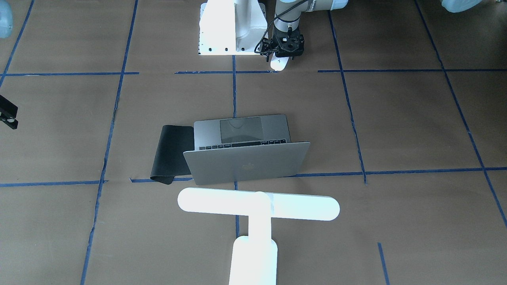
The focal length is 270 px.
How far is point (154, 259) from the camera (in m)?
0.733
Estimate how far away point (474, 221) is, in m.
0.814
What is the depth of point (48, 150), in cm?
84.3
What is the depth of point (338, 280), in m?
0.729
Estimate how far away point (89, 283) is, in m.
0.703
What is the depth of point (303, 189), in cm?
82.8
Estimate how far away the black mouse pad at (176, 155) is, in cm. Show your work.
Endpoints: (168, 185), (183, 125)
Physical size ≈ 19.9 cm
Apparent size = sqrt((183 - 168)^2 + (185 - 125)^2) = 62 px
Distance = focal length * physical size / apparent size = 270 * 19.9 / 62 = 86.7 cm
